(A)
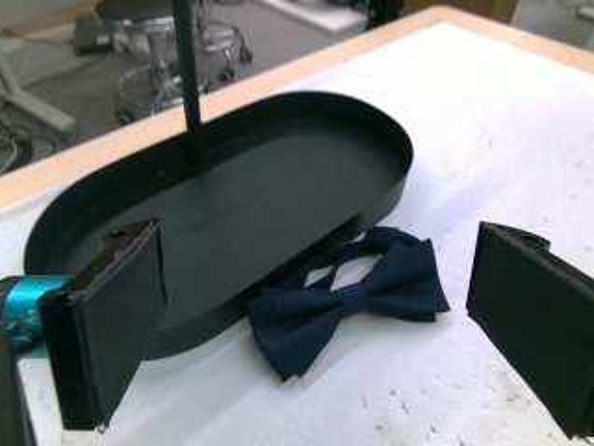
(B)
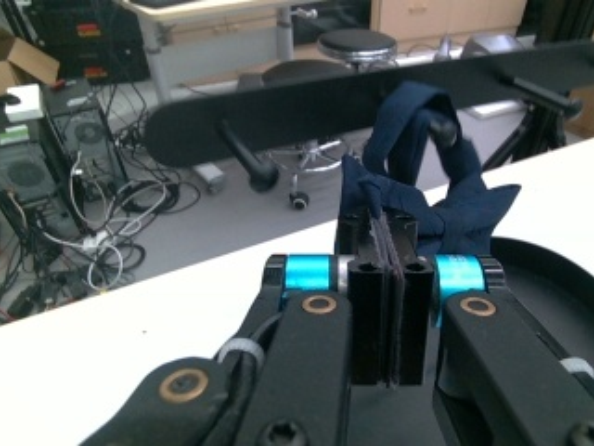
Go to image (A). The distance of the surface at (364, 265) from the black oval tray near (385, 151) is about 12.8 cm.
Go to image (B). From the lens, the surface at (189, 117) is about 13.9 cm away.
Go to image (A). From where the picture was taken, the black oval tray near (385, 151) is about 36.1 cm away.
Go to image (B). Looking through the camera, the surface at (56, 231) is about 133.7 cm away.
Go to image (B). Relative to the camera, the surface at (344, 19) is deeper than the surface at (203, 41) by 82.8 cm.
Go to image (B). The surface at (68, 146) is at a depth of 139.3 cm.
